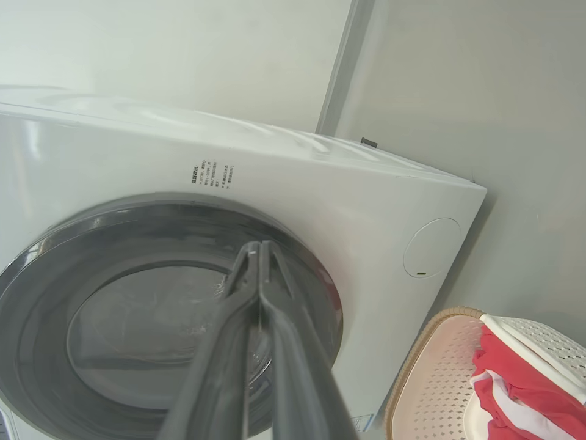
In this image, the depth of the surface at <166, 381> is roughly 50.4 cm.
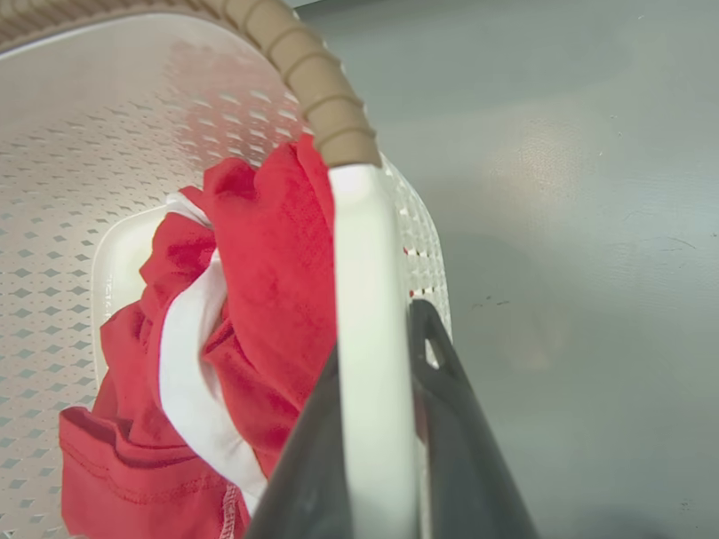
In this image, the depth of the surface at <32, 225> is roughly 27.6 cm.
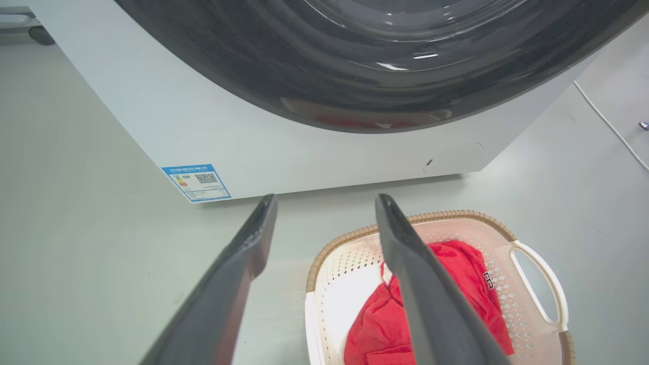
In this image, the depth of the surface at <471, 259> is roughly 35.6 cm.
